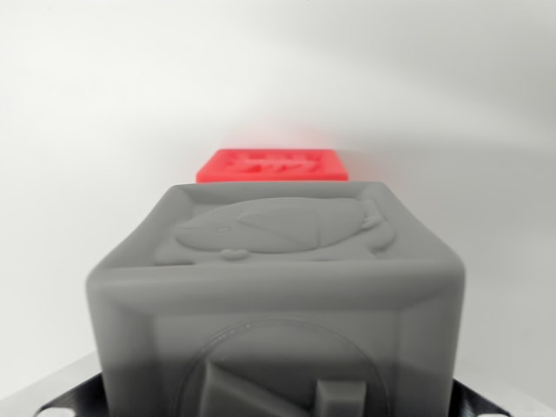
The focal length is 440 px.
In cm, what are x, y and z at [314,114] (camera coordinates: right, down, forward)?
(1.3, -4.2, 19.5)

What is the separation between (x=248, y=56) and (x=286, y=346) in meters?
0.14

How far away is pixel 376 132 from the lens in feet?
0.65

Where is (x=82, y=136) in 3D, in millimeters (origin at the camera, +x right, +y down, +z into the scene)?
(-90, -33, 198)

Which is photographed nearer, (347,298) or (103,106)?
(347,298)

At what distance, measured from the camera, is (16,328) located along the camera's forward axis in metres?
0.23

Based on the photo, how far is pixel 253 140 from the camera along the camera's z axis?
7.78 inches

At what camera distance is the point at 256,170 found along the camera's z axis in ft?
0.54

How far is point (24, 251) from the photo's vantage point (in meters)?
0.21

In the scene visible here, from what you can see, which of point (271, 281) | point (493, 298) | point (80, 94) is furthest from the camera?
point (493, 298)

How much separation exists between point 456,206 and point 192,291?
16.6cm

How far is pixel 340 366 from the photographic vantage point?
0.08 meters

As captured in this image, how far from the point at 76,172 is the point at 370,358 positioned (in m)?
0.17

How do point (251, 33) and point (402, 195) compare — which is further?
point (402, 195)

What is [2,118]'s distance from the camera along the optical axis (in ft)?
0.64

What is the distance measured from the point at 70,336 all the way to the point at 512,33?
25.0 cm

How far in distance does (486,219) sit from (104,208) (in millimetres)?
179

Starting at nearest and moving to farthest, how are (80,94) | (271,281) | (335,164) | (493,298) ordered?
1. (271,281)
2. (335,164)
3. (80,94)
4. (493,298)

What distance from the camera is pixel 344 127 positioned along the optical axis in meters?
0.20

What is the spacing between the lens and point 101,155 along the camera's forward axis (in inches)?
7.88

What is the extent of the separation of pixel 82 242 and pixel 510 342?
219mm

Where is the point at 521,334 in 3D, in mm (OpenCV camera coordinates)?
(121, 63, 226)

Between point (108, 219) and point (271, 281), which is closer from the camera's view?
point (271, 281)
